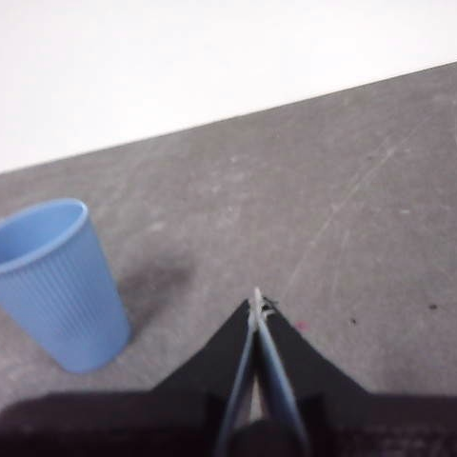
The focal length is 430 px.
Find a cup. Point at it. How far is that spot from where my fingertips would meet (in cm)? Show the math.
Where the fingertips would meet: at (256, 310), depth ≈ 13.4 cm
Cup: at (52, 284), depth ≈ 27.0 cm
Ahead = object depth - fingertip depth = 27.0 - 13.4 = 13.6 cm
Right of the fingertips ≈ -12.8 cm
Down from the fingertips ≈ 1.0 cm
Distance = √(ahead² + right² + down²) = √(13.6² + (-12.8)² + 1.0²) = 18.7 cm
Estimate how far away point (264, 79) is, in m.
0.701
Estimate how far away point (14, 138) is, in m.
0.763
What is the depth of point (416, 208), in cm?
38.1
